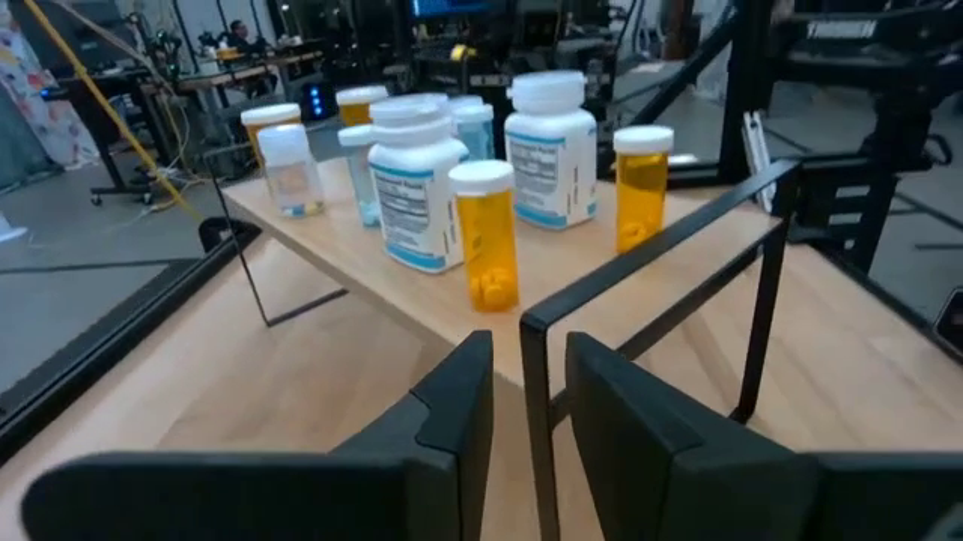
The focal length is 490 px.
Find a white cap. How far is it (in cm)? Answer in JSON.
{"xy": [640, 140], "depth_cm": 22.1}
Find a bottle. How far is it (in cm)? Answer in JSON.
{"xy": [549, 128], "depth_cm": 26.5}
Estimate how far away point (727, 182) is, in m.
0.741
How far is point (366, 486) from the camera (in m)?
0.035
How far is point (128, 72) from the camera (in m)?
3.790
